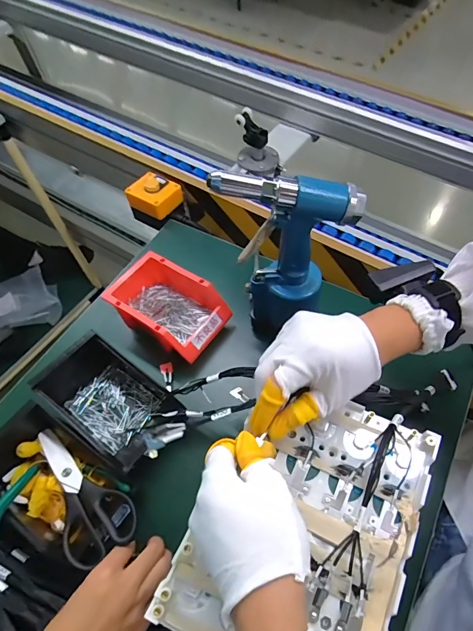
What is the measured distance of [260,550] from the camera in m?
0.218

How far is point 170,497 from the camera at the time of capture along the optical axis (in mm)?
456

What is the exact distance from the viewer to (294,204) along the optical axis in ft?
1.306

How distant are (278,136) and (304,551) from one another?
1.205 meters

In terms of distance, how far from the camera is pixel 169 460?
480 millimetres

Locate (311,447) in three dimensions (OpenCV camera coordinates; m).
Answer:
(0.073, 0.129, 0.340)

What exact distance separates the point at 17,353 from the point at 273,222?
140.1 cm

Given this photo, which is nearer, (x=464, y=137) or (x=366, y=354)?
(x=366, y=354)

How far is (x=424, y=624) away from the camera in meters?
0.358

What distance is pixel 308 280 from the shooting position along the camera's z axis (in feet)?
1.653

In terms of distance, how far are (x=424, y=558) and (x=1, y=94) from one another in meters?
1.338

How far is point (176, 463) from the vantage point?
1.573 ft

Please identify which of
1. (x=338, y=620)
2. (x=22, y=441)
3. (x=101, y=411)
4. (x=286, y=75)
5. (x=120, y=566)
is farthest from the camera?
(x=286, y=75)

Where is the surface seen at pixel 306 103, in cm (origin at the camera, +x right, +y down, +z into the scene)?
(20.3, -57.8, 108.0)

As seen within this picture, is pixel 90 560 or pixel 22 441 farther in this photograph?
pixel 22 441

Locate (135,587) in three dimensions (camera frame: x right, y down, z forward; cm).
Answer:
(-9.9, 27.0, 35.4)

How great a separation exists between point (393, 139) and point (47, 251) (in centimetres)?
138.2

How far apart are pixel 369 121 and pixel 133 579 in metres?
1.084

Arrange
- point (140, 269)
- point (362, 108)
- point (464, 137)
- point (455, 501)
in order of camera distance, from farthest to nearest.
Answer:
point (362, 108), point (464, 137), point (140, 269), point (455, 501)

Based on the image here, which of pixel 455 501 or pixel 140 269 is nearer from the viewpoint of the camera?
pixel 455 501

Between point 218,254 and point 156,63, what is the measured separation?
3.215 feet

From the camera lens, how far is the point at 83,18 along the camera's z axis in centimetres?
152.8

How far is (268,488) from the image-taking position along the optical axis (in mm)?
254
